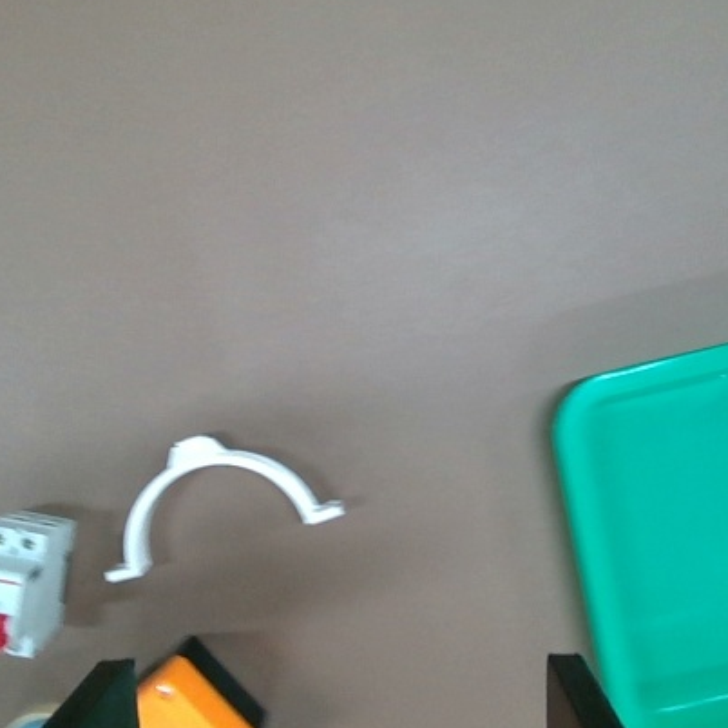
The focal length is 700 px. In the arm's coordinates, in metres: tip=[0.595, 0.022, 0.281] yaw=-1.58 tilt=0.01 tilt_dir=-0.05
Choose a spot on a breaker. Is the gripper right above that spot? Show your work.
Breaker: at (11, 587)
Going straight down, the gripper lands at: (366, 461)
Gap right in the image ≈ -0.200 m
Gap up in the image ≈ -0.058 m
Image right, in the arm's axes = (cos(yaw), sin(yaw)) = (cos(-1.58), sin(-1.58)) = (-0.009, -1.000)
Image up, in the arm's axes = (-sin(yaw), cos(yaw)) = (1.000, -0.009)
Move = gap right × image right + gap up × image up = -0.200 × (-0.009, -1.000) + (-0.058) × (1.000, -0.009) = (-0.056, 0.201) m
New position = tip + move = (0.595, 0.022) + (-0.056, 0.201) = (0.539, 0.223) m
Distance to move = √((-0.056)² + 0.201²) = 0.209 m
Lined up (within 0.02 m)? 0.209 ≥ 0.02, so no
